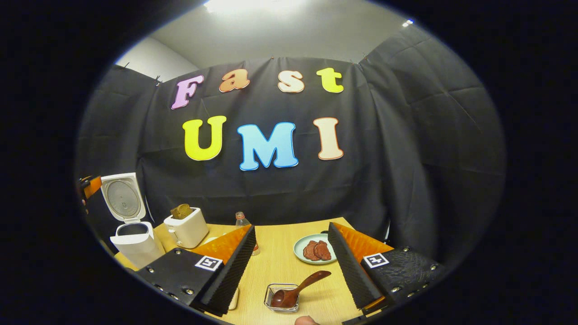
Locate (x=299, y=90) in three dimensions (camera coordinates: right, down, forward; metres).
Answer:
(0.064, -0.558, 0.843)

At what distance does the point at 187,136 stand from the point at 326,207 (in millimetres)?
1044

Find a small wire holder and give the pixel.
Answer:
(282, 298)

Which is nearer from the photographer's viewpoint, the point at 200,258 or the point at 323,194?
the point at 200,258

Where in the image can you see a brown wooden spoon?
(297, 286)

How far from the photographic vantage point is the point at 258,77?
2.694 ft

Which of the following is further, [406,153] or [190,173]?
[190,173]

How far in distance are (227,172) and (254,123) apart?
0.374 m

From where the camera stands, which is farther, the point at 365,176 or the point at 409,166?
the point at 365,176

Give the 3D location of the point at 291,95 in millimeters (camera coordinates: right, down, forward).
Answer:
(13, -508, 839)

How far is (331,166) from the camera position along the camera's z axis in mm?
840

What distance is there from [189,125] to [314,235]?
1034 millimetres

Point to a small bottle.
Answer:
(243, 221)

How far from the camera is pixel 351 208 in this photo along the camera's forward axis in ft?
2.754

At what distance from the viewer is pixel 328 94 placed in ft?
2.791

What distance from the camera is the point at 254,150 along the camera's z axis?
0.831 m

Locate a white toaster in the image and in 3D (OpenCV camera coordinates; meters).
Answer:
[186, 229], at (-0.451, 0.317, 0.451)

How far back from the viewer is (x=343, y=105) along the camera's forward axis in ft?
2.794

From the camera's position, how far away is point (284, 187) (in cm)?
83.9

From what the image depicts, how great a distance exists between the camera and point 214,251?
8.1cm

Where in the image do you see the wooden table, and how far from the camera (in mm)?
(289,253), 470 mm

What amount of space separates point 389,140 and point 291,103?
2.168 ft
